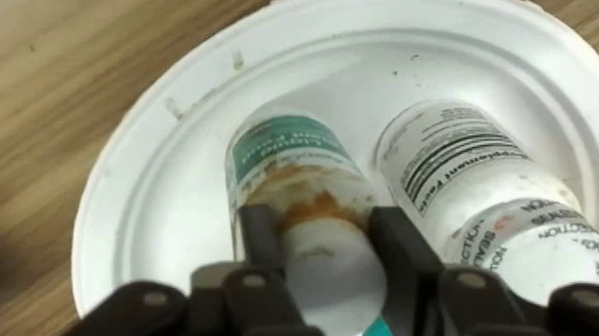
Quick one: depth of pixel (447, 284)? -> 13.2 centimeters
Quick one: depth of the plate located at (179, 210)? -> 25.5 centimeters
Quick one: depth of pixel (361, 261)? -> 15.9 centimeters
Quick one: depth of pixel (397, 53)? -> 24.1 centimeters
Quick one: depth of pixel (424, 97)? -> 25.6 centimeters
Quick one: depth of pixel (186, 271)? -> 26.8 centimeters
